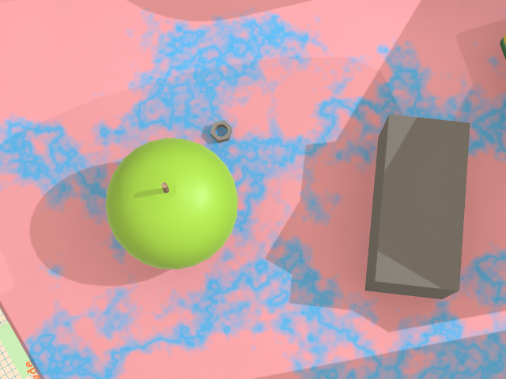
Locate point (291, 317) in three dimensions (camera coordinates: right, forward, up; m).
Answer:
(0.019, 0.435, -0.062)

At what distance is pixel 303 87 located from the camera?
46.1 centimetres

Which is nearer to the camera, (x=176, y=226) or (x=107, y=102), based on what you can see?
(x=176, y=226)

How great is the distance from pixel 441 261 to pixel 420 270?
0.034ft

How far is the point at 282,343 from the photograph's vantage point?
1.419ft

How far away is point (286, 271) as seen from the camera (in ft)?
1.444

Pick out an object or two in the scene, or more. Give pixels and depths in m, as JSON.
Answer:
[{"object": "block", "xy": [418, 208], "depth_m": 0.408}]

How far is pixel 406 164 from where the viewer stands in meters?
0.412

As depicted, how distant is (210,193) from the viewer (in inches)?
15.60

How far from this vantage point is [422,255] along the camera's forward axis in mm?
403

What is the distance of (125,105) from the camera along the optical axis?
459 mm

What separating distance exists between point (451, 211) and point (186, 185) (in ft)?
0.394

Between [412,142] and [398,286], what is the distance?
0.218ft

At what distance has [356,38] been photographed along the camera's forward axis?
467 millimetres

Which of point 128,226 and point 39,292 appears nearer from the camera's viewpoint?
point 128,226

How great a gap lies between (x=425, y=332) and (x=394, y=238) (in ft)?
0.190

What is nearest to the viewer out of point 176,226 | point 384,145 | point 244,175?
point 176,226

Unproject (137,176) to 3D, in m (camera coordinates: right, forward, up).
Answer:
(-0.051, 0.396, 0.006)
